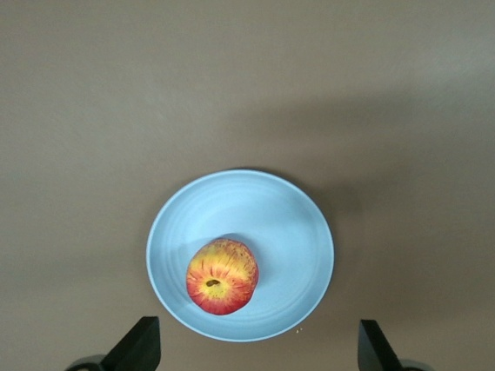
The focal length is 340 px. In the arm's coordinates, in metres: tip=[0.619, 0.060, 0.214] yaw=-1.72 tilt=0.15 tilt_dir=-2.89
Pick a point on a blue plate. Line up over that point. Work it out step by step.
Blue plate: at (252, 208)
Where the gripper would land: (259, 225)
Error right in the image ≈ -0.006 m
Error up in the image ≈ 0.020 m
Image right, in the arm's axes = (cos(yaw), sin(yaw)) = (cos(-1.72), sin(-1.72)) = (-0.149, -0.989)
Image up, in the arm's axes = (-sin(yaw), cos(yaw)) = (0.989, -0.149)
Move = error right × image right + error up × image up = -0.006 × (-0.149, -0.989) + 0.020 × (0.989, -0.149) = (0.021, 0.003) m
Target = tip + move = (0.619, 0.060) + (0.021, 0.003) = (0.640, 0.063) m
Distance to move = √(0.021² + 0.003²) = 0.021 m
Lined up to begin with (within 0.02 m)? 0.021 ≥ 0.02, so no
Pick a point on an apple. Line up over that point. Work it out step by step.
Apple: at (223, 269)
Where the gripper would land: (259, 225)
Error right in the image ≈ -0.035 m
Error up in the image ≈ -0.028 m
Image right, in the arm's axes = (cos(yaw), sin(yaw)) = (cos(-1.72), sin(-1.72)) = (-0.149, -0.989)
Image up, in the arm's axes = (-sin(yaw), cos(yaw)) = (0.989, -0.149)
Move = error right × image right + error up × image up = -0.035 × (-0.149, -0.989) + (-0.028) × (0.989, -0.149) = (-0.022, 0.039) m
Target = tip + move = (0.619, 0.060) + (-0.022, 0.039) = (0.597, 0.099) m
Distance to move = √((-0.022)² + 0.039²) = 0.045 m
Lined up to begin with (within 0.02 m)? 0.045 ≥ 0.02, so no
